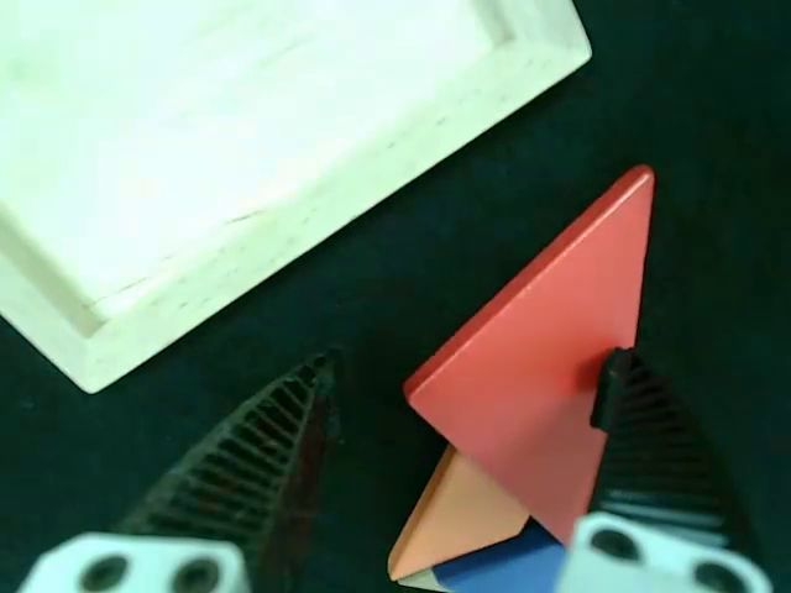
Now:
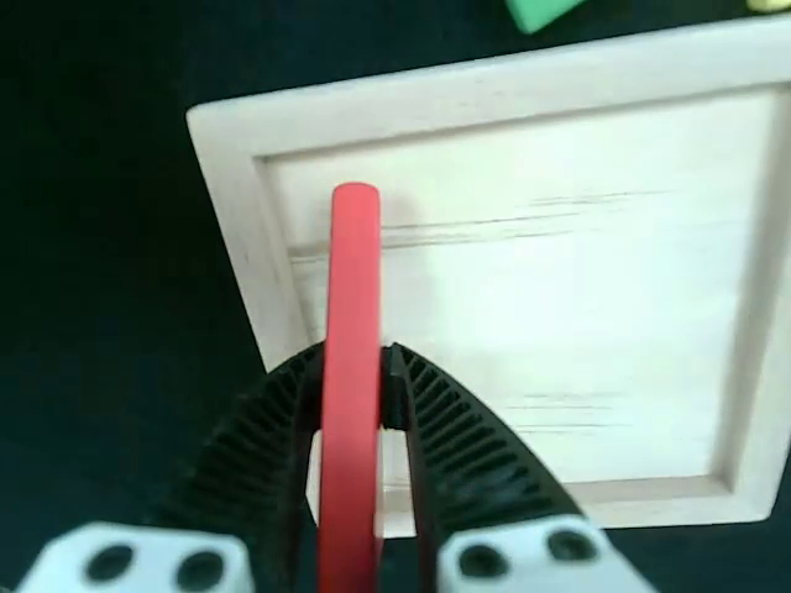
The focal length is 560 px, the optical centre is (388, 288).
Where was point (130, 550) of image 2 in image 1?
on the gripper
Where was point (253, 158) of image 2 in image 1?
out of view
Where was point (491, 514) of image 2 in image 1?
on the gripper
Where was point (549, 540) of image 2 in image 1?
on the gripper
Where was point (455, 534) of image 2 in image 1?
on the gripper
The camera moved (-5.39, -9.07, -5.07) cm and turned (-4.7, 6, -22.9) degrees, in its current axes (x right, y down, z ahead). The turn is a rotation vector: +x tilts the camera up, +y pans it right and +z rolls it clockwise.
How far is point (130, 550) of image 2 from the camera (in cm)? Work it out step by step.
Match in image 1: it moves with the camera, so can't triangulate
Estimated depth ≈ 7.5 cm
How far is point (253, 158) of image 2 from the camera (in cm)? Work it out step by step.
Match in image 1: out of view, so can't triangulate
Estimated depth ≈ 11.8 cm
